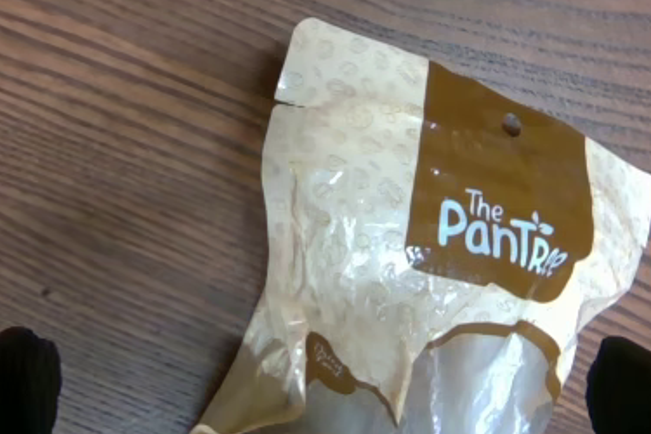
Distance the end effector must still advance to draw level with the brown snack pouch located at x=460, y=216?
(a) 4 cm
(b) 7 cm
(b)
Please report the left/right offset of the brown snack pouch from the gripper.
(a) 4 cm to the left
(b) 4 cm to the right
(b)
